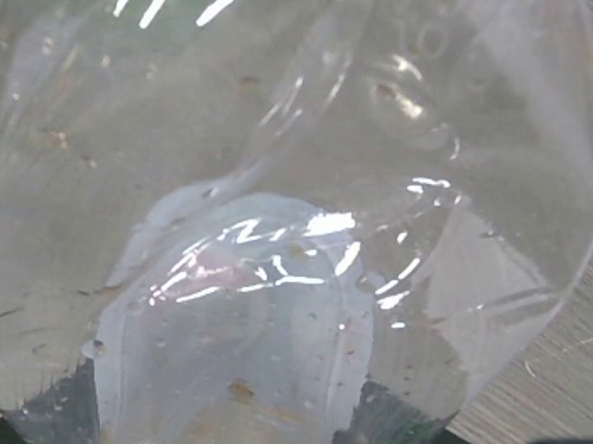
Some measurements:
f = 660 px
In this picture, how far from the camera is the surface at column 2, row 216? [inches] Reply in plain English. The surface at column 2, row 216 is at a depth of 10.1 inches.
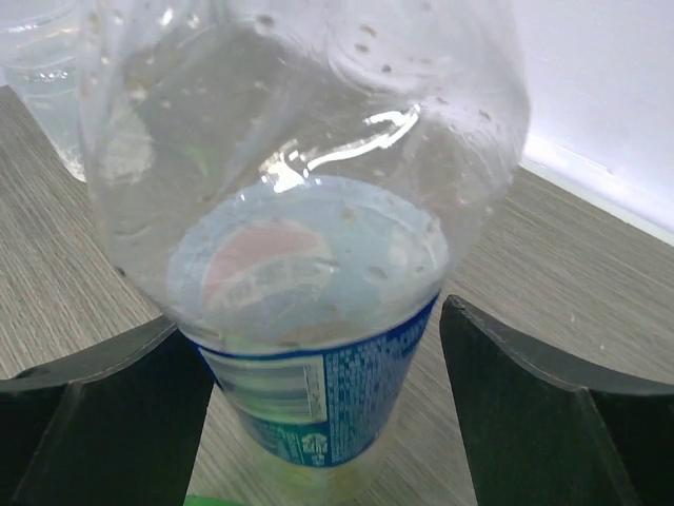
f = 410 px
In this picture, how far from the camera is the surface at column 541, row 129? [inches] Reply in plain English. The surface at column 541, row 129 is at a depth of 13.8 inches.
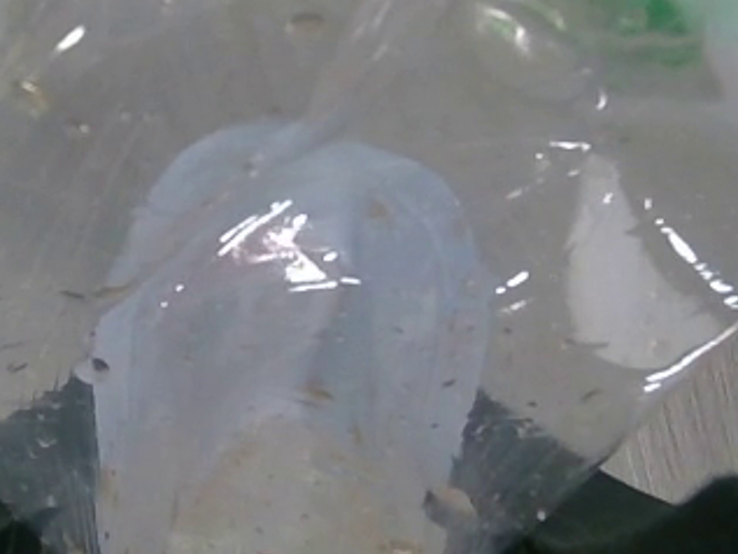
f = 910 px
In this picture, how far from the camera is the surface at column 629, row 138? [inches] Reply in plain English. The surface at column 629, row 138 is at a depth of 13.2 inches.
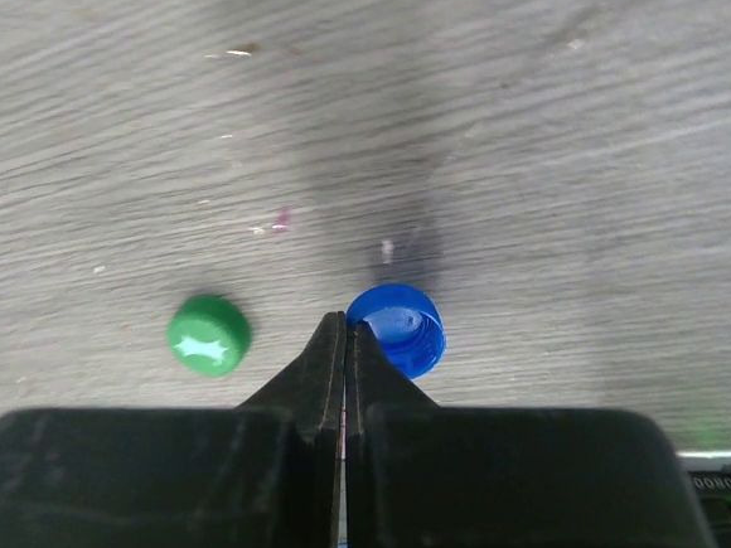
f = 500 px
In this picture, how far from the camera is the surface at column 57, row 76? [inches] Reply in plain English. The surface at column 57, row 76 is at a depth of 5.8 inches.
